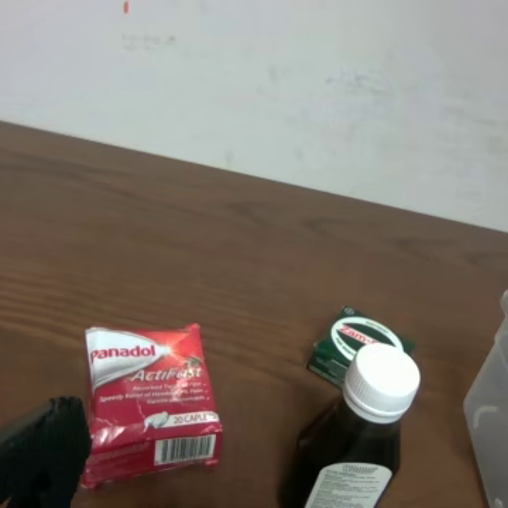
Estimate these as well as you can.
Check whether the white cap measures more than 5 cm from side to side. no
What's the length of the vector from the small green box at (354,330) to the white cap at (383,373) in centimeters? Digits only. 15
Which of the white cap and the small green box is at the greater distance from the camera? small green box
